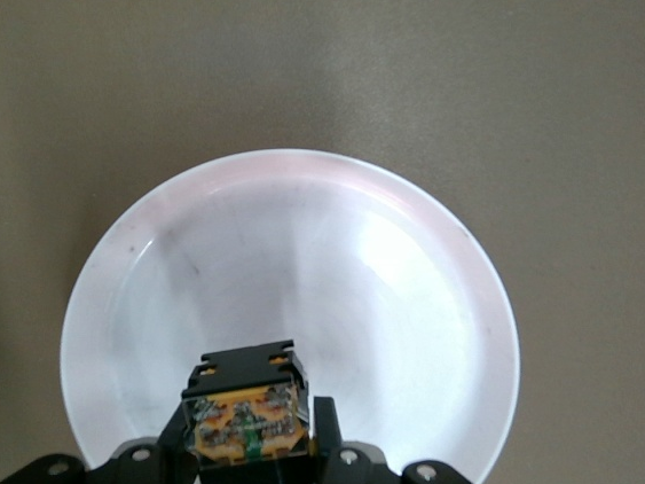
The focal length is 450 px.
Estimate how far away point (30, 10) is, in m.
0.170
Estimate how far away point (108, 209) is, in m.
0.184
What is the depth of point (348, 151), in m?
0.179
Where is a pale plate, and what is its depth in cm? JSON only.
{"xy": [316, 248], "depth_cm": 18.0}
